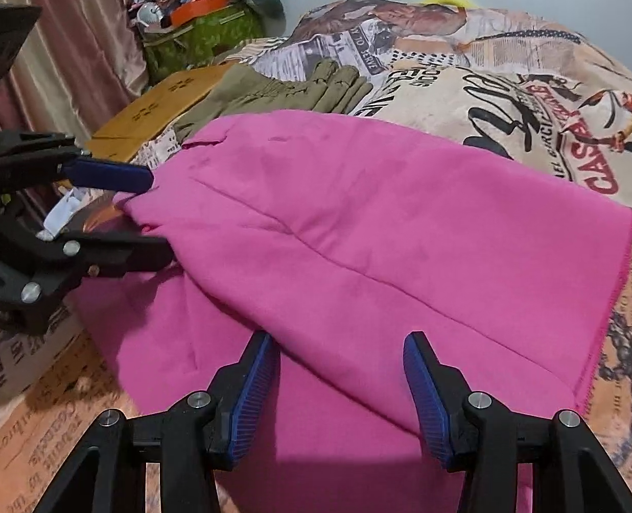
Taking depth into account, the point at (x=433, y=23) and the point at (x=570, y=211) are 574 millimetres apart.
The actual distance between the point at (x=346, y=211) and the point at (x=585, y=165) is close to 260 millimetres.
As for the point at (x=521, y=121) and the point at (x=570, y=211), the farther away is the point at (x=521, y=121).
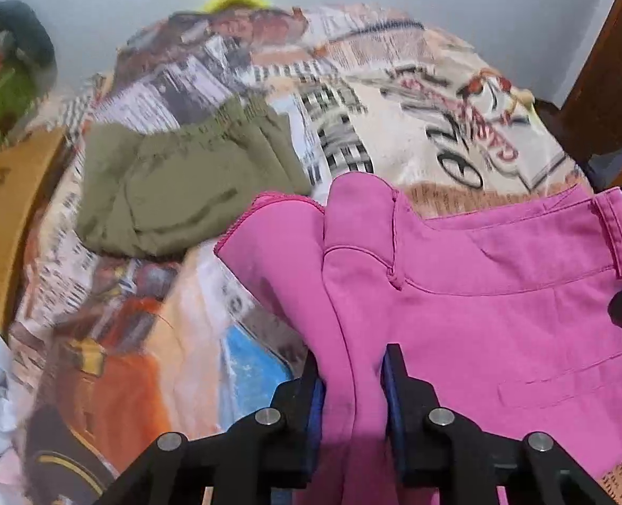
Taking depth into account, the point at (x=391, y=331) and the point at (x=194, y=386) are 136 millimetres apart.
The actual distance between the point at (x=265, y=173) and the point at (x=340, y=457) is close to 278 millimetres.
As for the point at (x=363, y=186) and the point at (x=194, y=386), the farther away is the point at (x=194, y=386).
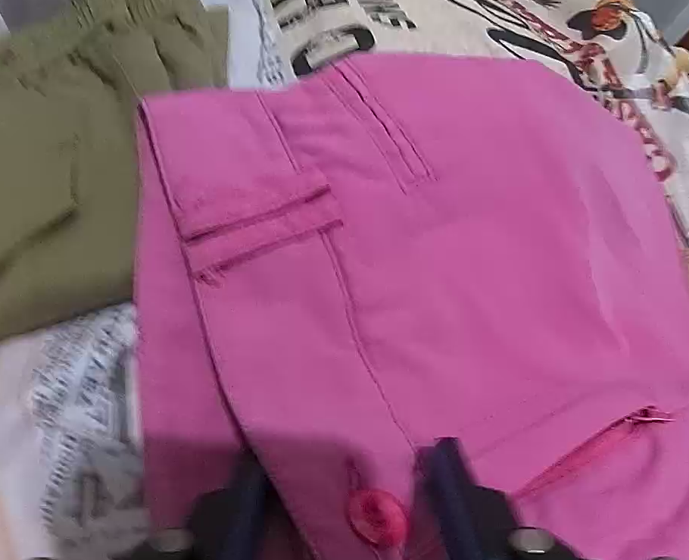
Taking depth into account, the point at (x=593, y=151) and the point at (x=147, y=328) are 209 millimetres apart.
The actual distance between the point at (x=567, y=309) and the point at (x=478, y=530) is close to 107 millimetres.
As for the point at (x=147, y=328) and the point at (x=593, y=151), the farther away is the point at (x=593, y=151).
